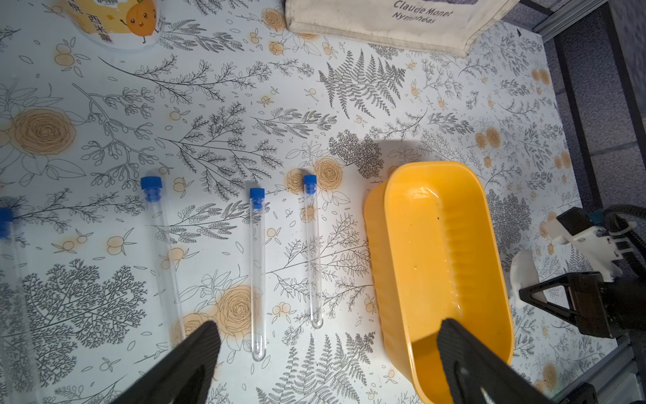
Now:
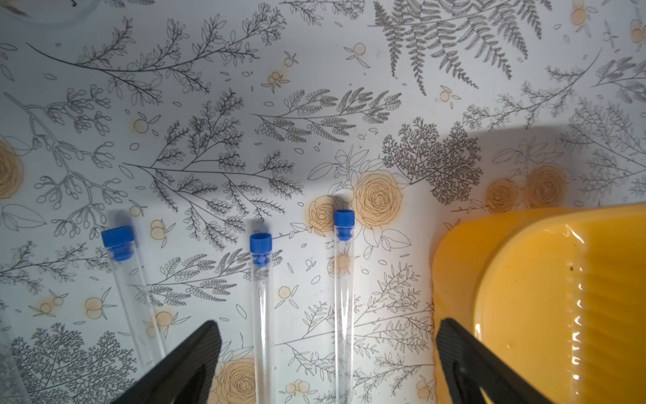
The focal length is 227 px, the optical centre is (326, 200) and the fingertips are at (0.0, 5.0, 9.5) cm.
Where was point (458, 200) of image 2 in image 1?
[373, 176]
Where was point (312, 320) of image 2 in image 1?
[291, 253]
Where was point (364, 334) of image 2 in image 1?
[327, 263]
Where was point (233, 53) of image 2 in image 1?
[240, 83]
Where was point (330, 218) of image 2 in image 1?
[301, 183]
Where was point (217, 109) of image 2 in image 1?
[228, 112]
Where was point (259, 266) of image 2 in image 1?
[256, 211]
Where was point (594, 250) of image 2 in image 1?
[445, 205]
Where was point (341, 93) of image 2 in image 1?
[303, 112]
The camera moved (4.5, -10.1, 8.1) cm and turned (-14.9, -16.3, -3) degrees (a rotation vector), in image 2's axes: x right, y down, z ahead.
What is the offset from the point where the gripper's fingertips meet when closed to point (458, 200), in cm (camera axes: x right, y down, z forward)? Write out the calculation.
Same point in image 1: (373, 176)
Lens distortion: small
With the camera's turn undone = (373, 176) rotated by (14.9, 16.3, 3) degrees = (456, 111)
Shift in y = 111 − 200 = -89 px
Pixels from centre = 111 − 200 = -89 px
Depth = (focal length × move down − pixels from centre × move ahead) ÷ shift = (227 × (-10.1) − (-89) × 8.1) ÷ (-89) = (-2292.7 − (-720.9)) ÷ (-89) = -1571.8 ÷ (-89) = 17.7 cm
Right of the camera = (x − centre x) × depth ÷ focal length = (458 − 326) × 17.7 ÷ 227 = 10.3 cm
Down from the camera = (y − centre y) × depth ÷ focal length = (200 − 200) × 17.7 ÷ 227 = 0.0 cm
From the fingertips = (right, down, depth) − fingertips = (10.3, 0.0, 17.7) − (0.0, 5.0, 9.5) = (10.3, -5.0, 8.2) cm
Between the fingers? no
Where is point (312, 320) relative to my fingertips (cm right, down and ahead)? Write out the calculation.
Same point in image 1: (291, 253)
Lens distortion: small
With the camera's turn undone = (291, 253) rotated by (14.9, 16.3, 3) degrees = (355, 192)
Shift in y = 192 − 320 = -128 px
Pixels from centre = 192 − 200 = -8 px
Depth = (focal length × move down − pixels from centre × move ahead) ÷ shift = (227 × (-10.1) − (-8) × 8.1) ÷ (-128) = (-2292.7 − (-64.8)) ÷ (-128) = -2227.9 ÷ (-128) = 17.4 cm
Right of the camera ≈ -1.1 cm
Down from the camera ≈ 8.6 cm
From the fingertips = (right, down, depth) − fingertips = (-1.1, 8.6, 17.4) − (0.0, 5.0, 9.5) = (-1.1, 3.6, 7.9) cm
Between the fingers? no
